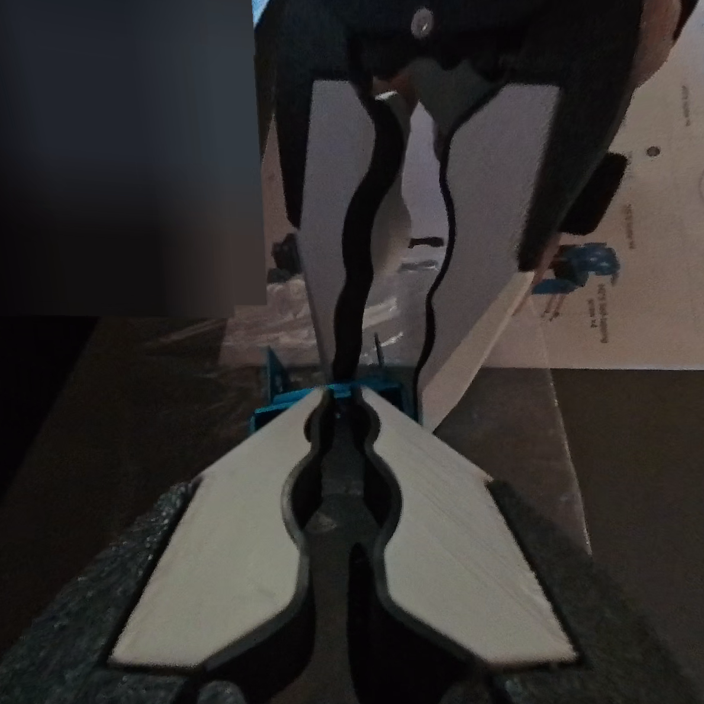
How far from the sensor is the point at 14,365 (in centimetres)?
21.0

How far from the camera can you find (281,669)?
0.065 metres

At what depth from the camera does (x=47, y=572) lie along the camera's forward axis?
0.590ft

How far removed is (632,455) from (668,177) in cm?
12.2

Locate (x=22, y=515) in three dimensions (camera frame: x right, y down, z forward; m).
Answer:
(-0.143, 0.072, 0.195)

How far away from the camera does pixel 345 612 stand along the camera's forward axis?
15.2cm

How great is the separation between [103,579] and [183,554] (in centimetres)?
1.2

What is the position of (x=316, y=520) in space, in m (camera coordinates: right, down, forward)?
(-0.014, 0.064, 0.170)

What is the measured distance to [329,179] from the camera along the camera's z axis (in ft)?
0.514

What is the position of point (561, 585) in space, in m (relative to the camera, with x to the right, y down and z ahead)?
(0.032, 0.036, 0.069)

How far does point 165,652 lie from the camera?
5.8 centimetres

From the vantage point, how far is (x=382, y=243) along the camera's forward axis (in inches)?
7.38

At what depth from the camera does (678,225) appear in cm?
20.1

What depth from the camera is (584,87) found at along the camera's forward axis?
12.0cm
